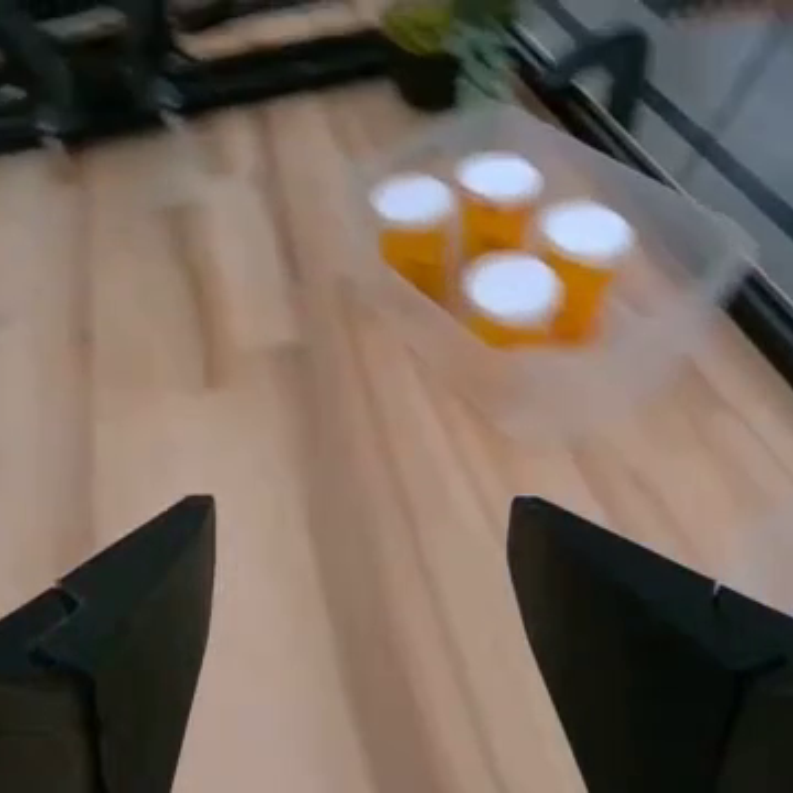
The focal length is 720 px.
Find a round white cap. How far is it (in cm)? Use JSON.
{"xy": [584, 230], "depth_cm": 37.1}
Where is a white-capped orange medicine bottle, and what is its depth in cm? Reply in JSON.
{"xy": [413, 199], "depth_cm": 40.7}
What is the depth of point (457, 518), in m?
0.349
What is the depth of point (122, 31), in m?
0.432
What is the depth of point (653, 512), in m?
0.339
